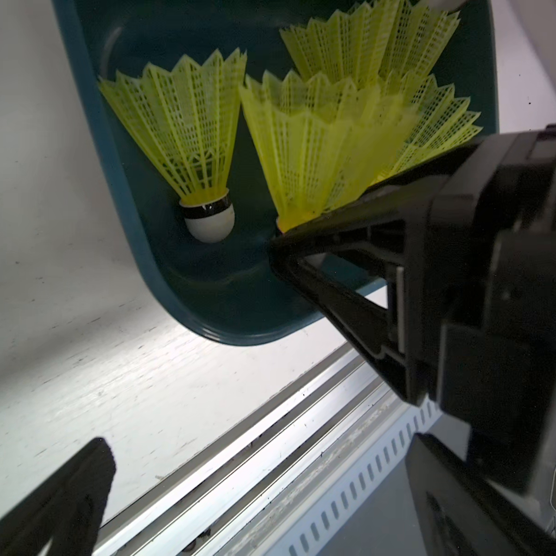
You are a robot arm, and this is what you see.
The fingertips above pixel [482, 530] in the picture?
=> yes
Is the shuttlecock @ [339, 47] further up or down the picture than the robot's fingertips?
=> up
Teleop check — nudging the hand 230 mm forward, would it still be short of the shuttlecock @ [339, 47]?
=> no
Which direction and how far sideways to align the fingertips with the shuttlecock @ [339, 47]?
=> right: 0.042 m
